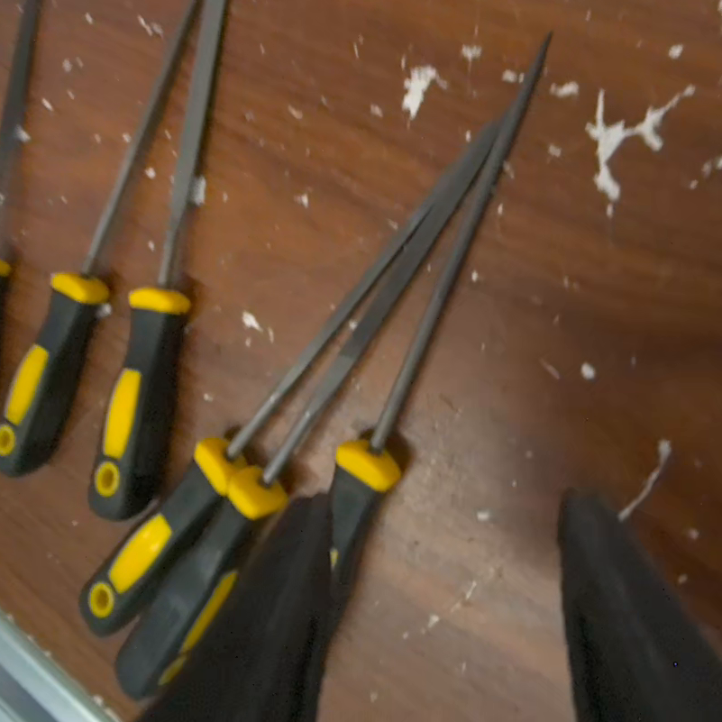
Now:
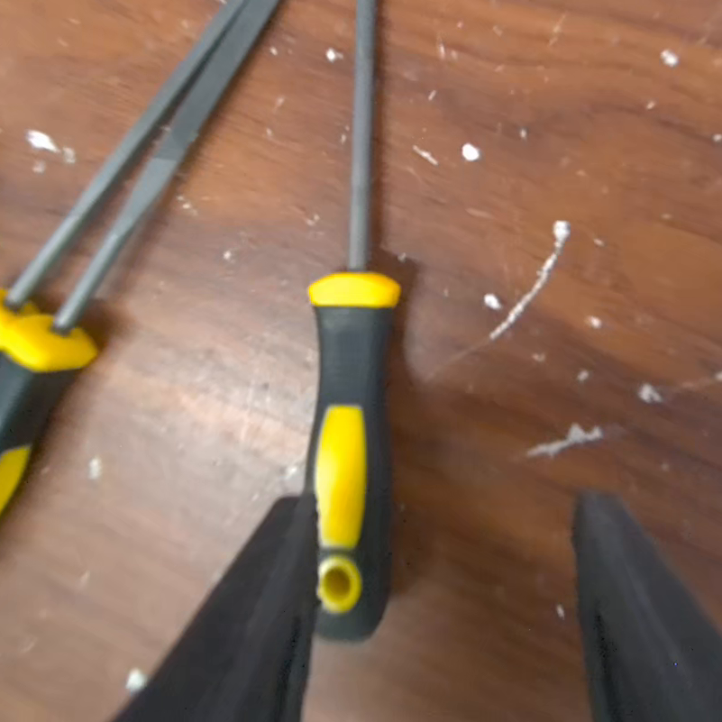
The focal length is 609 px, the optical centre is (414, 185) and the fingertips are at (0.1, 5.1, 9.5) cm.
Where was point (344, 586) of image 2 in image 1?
out of view
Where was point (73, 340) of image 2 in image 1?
[274, 491]
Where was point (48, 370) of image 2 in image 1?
[257, 516]
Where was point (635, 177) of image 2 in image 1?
out of view
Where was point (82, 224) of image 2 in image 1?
[284, 396]
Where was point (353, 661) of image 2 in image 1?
out of view
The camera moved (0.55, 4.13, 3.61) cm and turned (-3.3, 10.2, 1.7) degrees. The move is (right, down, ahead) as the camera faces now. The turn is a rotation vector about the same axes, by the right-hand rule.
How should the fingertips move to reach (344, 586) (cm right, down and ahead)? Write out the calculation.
In image 1: out of view, so can't triangulate
Depth: about 10.9 cm
Right of the camera: about -1.3 cm
Down from the camera: about 6.7 cm
From the fingertips = (right, down, depth) - fingertips = (-1.3, 6.7, 10.9) - (0.1, 5.1, 9.5) = (-1.4, 1.6, 1.4) cm
Between the fingers? no
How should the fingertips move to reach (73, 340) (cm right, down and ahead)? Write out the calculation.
In image 1: (274, 491)
Lens distortion: small, but non-square pixels can throw off triangulation
Depth: about 13.3 cm
Right of the camera: about -7.5 cm
Down from the camera: about 3.2 cm
From the fingertips = (right, down, depth) - fingertips = (-7.5, 3.2, 13.3) - (0.1, 5.1, 9.5) = (-7.6, -1.9, 3.8) cm
Between the fingers? no
